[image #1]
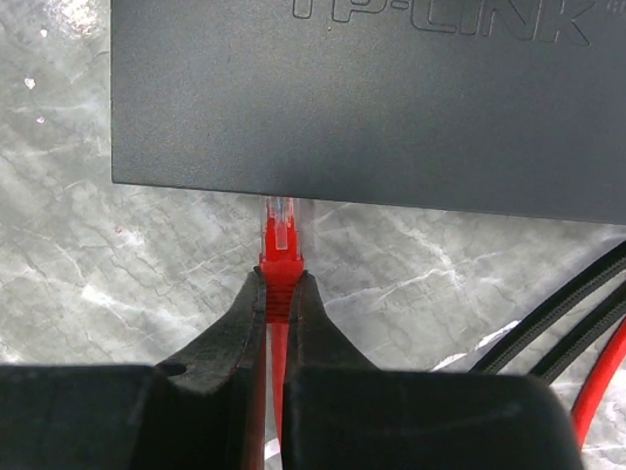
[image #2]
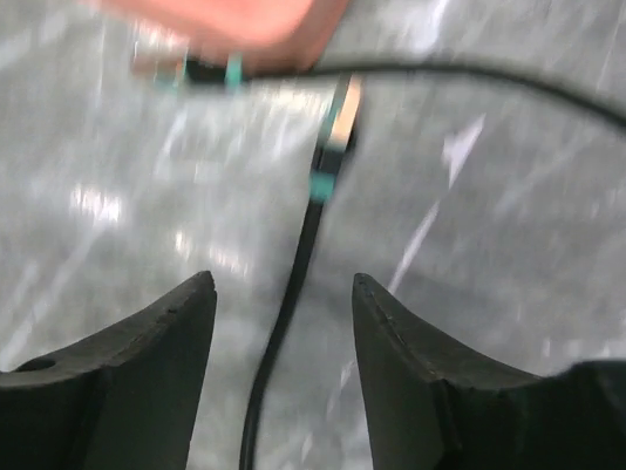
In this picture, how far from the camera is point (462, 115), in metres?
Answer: Along the camera's viewing axis, point (462, 115) is 0.177 meters out.
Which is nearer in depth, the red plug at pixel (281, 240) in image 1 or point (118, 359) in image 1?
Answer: Between the red plug at pixel (281, 240) in image 1 and point (118, 359) in image 1, the one that comes first in depth is the red plug at pixel (281, 240) in image 1.
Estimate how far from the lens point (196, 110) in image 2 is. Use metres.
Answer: Point (196, 110) in image 2 sits 0.183 meters from the camera.
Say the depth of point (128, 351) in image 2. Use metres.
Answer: The camera's distance to point (128, 351) in image 2 comes out to 0.083 meters.
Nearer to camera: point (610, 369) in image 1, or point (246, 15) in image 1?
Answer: From the camera's viewpoint, the closer of point (610, 369) in image 1 and point (246, 15) in image 1 is point (246, 15) in image 1.
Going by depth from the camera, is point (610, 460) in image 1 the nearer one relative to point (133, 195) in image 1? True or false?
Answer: false
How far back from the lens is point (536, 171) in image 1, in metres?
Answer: From where the picture was taken, point (536, 171) in image 1 is about 0.122 meters away.
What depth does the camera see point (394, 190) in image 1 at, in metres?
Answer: From the lens, point (394, 190) in image 1 is about 0.121 meters away.
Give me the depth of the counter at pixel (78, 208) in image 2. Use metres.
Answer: The camera's distance to the counter at pixel (78, 208) in image 2 comes out to 0.195 meters.
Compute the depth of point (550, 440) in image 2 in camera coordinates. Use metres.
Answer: The camera sees point (550, 440) in image 2 at a depth of 0.038 meters.
